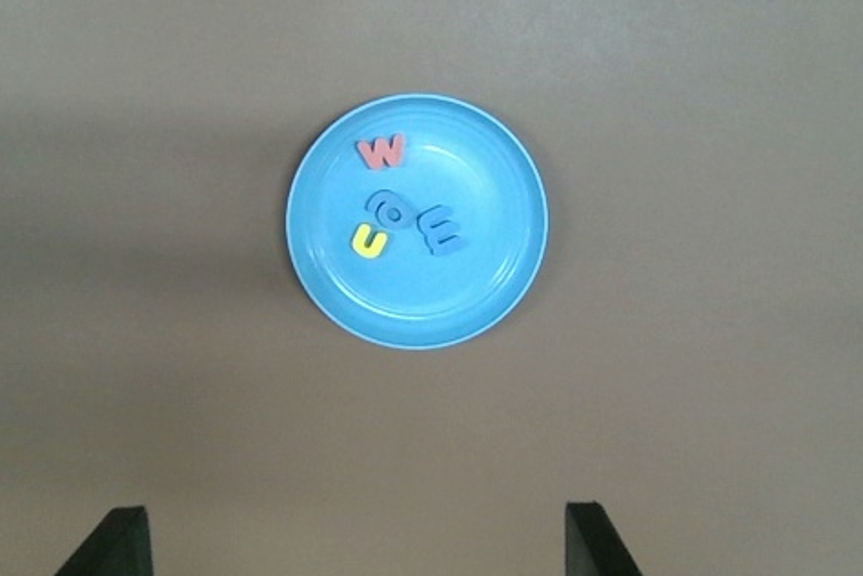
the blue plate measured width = 20 cm
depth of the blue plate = 55 cm
